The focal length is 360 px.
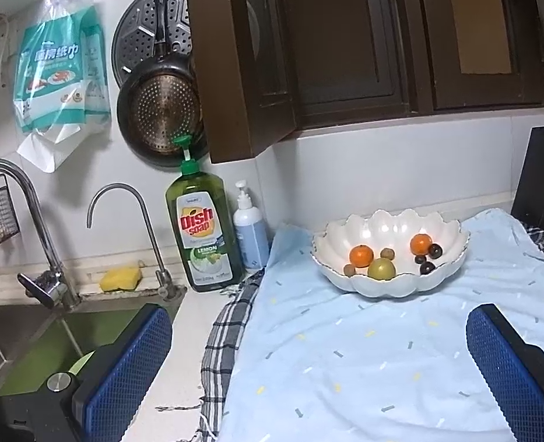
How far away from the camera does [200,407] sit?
1.320 feet

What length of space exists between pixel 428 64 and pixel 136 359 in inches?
32.28

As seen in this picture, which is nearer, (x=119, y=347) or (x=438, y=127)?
(x=119, y=347)

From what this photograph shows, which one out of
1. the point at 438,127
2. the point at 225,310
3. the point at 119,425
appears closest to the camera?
the point at 119,425

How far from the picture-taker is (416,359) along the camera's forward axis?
40.6cm

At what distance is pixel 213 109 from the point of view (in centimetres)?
42.3

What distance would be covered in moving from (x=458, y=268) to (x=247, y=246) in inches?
15.53

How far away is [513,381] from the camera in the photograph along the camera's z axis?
7.0 centimetres

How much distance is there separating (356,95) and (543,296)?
613 millimetres

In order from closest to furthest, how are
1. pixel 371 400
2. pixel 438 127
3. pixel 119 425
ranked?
pixel 119 425, pixel 371 400, pixel 438 127

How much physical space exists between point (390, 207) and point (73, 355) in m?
0.82

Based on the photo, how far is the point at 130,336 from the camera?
94 millimetres

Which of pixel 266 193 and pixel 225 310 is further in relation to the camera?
pixel 266 193

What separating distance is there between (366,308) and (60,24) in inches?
32.82

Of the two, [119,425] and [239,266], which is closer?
[119,425]

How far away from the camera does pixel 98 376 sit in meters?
0.08

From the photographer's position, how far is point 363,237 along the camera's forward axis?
719 mm

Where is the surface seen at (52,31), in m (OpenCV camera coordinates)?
(-0.499, -0.398, 0.598)

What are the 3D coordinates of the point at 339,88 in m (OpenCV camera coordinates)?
(0.156, -0.319, 0.810)

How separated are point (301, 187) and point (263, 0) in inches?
15.16

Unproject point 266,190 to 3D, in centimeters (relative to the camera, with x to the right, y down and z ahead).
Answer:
(-1.1, -6.3, 74.1)

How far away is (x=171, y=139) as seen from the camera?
65.9cm

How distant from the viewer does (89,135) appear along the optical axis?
708mm
